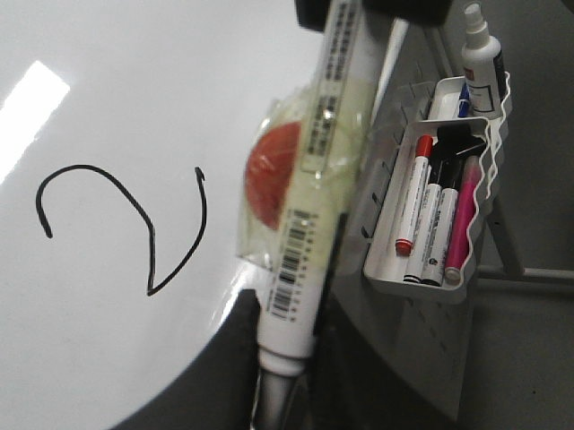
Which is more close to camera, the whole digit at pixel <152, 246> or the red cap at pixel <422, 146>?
The whole digit, I think.

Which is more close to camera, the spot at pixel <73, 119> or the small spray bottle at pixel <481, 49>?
The spot at pixel <73, 119>, I think.

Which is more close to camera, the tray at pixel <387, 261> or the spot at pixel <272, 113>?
The spot at pixel <272, 113>, I think.

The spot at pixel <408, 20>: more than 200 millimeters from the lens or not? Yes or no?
no

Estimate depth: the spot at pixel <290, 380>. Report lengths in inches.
I'd estimate 3.8 inches.

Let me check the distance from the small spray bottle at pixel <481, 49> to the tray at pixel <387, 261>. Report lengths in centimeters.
Estimated: 24.6 centimeters.

